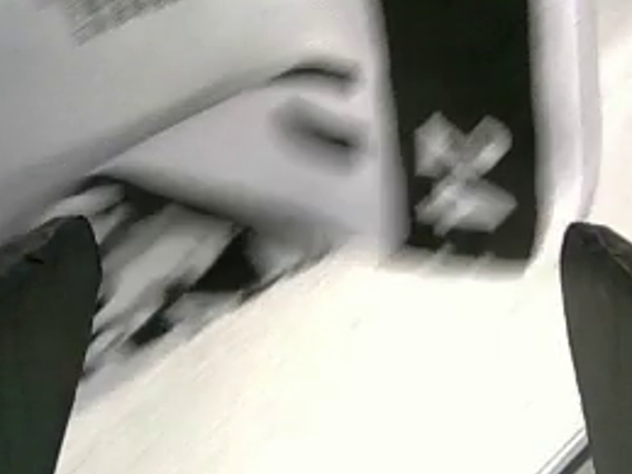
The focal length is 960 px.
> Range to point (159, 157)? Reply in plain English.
The camera is 18.7cm from point (159, 157).
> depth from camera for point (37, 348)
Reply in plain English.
Point (37, 348) sits about 13.1cm away.
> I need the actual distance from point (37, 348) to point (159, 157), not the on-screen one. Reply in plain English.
Best guess: 6.4cm.
